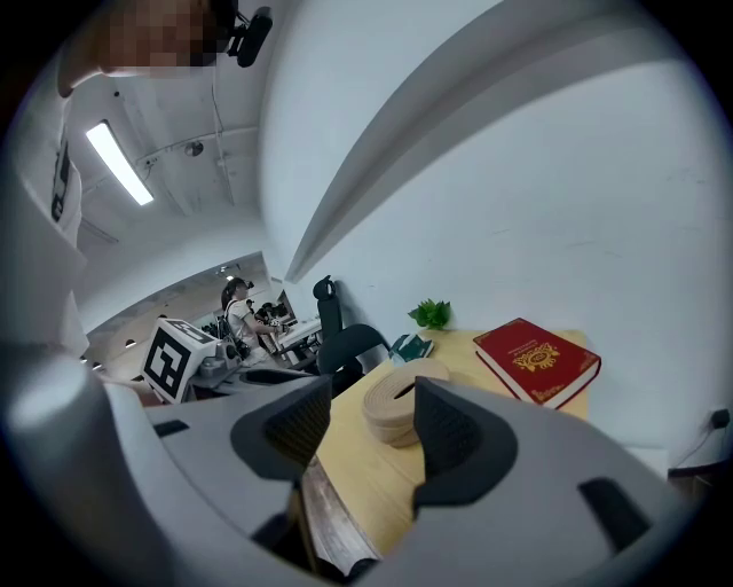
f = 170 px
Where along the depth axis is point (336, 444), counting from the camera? 34.3 centimetres
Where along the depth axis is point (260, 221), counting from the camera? 280.0 centimetres
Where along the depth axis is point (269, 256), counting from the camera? 283.1 centimetres
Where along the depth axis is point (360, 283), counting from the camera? 111.0 centimetres
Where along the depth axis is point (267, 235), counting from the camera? 284.1 centimetres
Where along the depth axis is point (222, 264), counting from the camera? 243.8 centimetres
